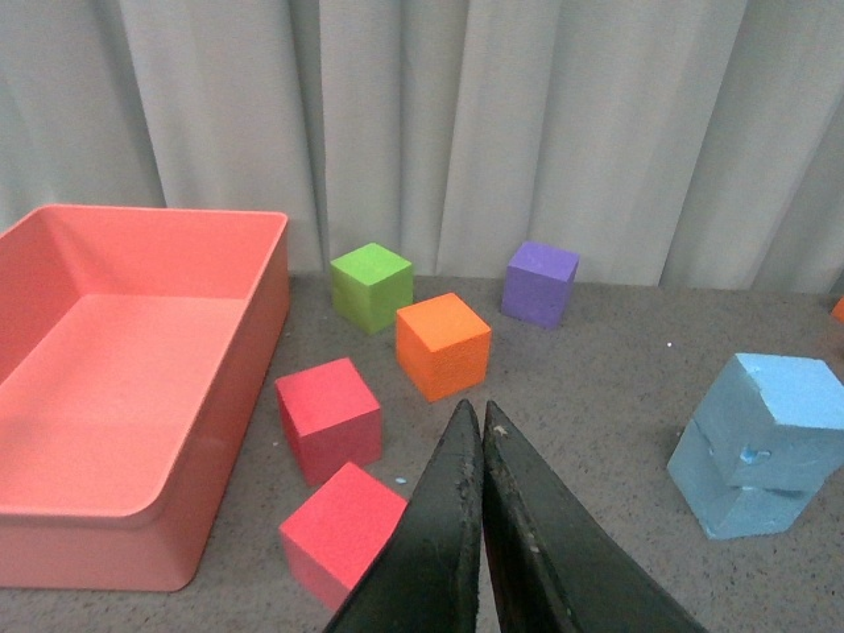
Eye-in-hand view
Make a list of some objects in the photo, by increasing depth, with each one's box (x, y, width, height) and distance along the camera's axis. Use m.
1. red cube: [280, 463, 126, 148]; 0.284 m
2. light blue block: [692, 353, 152, 139]; 0.292 m
3. light blue block: [667, 421, 152, 118]; 0.346 m
4. red cube: [276, 357, 105, 128]; 0.357 m
5. orange cube: [396, 293, 96, 109]; 0.428 m
6. green cube: [331, 243, 82, 91]; 0.497 m
7. pink plastic bin: [0, 206, 289, 385]; 0.504 m
8. purple cube: [501, 241, 78, 87]; 0.519 m
9. gray curtain: [0, 0, 844, 293]; 0.521 m

